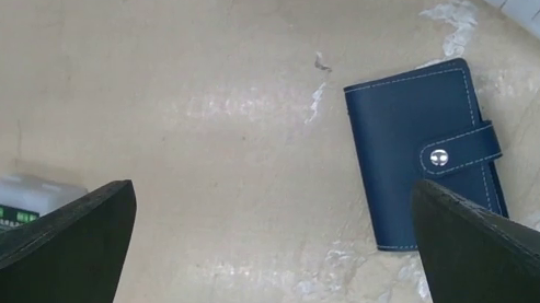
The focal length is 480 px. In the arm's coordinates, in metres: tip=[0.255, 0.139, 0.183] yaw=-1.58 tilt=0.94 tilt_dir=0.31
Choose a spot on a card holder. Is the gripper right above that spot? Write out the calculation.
Card holder: pixel (420, 128)
Where the gripper would land: (373, 169)
Offset right in the picture: about 0.029 m
Offset up in the picture: about 0.024 m
Picture right, in the arm's axes = (cos(yaw), sin(yaw)) = (cos(-1.58), sin(-1.58)) = (-0.009, -1.000)
Picture up, in the arm's axes = (-sin(yaw), cos(yaw)) = (1.000, -0.009)
Move = offset right * picture right + offset up * picture up = 0.029 * (-0.009, -1.000) + 0.024 * (1.000, -0.009) = (0.024, -0.029) m
New position = tip + move = (0.255, 0.139) + (0.024, -0.029) = (0.279, 0.110) m
Distance to move = sqrt(0.024^2 + (-0.029)^2) = 0.038 m
Lined up (within 0.02 m)? 0.038 >= 0.02, so no
